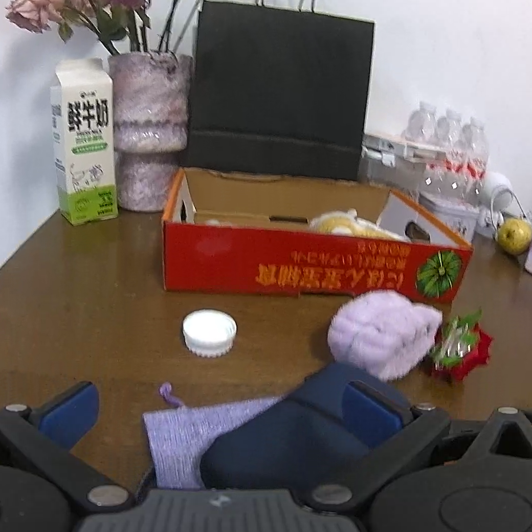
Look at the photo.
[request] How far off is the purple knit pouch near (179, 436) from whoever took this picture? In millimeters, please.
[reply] 189 mm.
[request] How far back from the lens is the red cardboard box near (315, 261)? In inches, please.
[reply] 13.6 in.
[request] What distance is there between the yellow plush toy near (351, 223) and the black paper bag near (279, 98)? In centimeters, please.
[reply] 21.9 cm.
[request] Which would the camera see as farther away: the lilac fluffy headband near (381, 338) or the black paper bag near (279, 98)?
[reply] The black paper bag.
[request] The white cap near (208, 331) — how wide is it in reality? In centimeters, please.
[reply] 4.1 cm.
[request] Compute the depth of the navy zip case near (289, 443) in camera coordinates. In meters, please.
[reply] 0.168 m.
